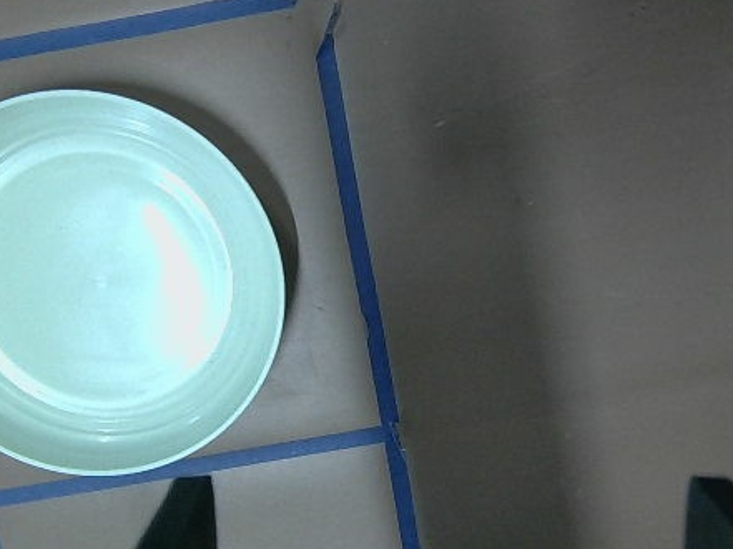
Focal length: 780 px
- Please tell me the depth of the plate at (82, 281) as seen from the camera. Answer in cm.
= 41.1
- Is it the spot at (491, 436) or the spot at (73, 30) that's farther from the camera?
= spot at (491, 436)
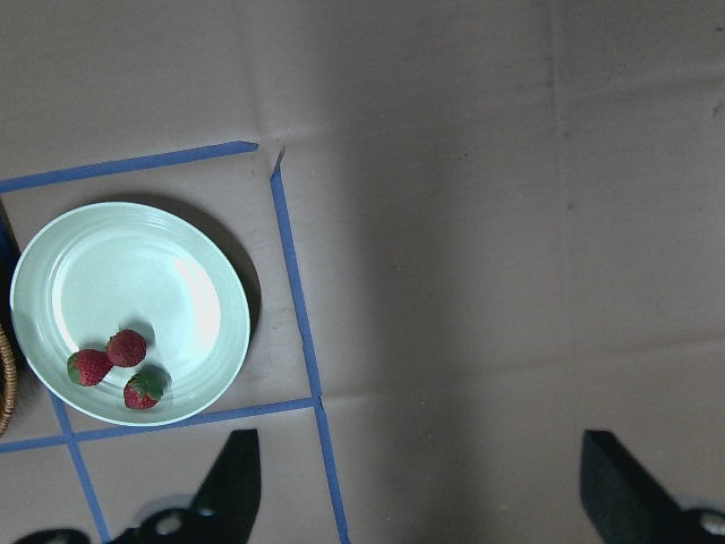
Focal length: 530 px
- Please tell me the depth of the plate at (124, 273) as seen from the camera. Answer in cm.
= 45.4
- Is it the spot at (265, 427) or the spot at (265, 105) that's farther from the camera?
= spot at (265, 427)
